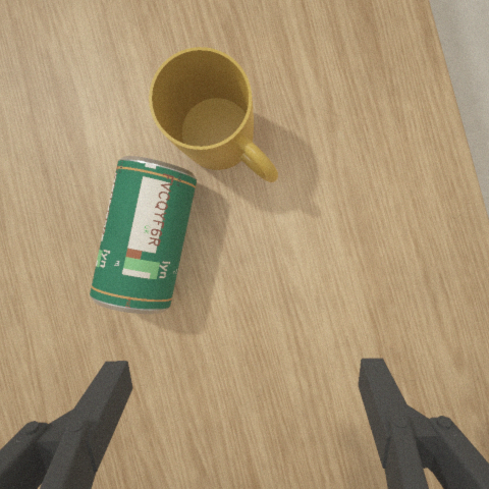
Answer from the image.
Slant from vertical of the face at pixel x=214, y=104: 89 degrees
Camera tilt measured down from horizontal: 86 degrees
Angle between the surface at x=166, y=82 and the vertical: 1 degree
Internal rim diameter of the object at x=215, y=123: 7.0 cm
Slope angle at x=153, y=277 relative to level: 41 degrees
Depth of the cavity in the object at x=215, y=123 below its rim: 8.1 cm
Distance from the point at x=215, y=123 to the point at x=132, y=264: 15.1 cm
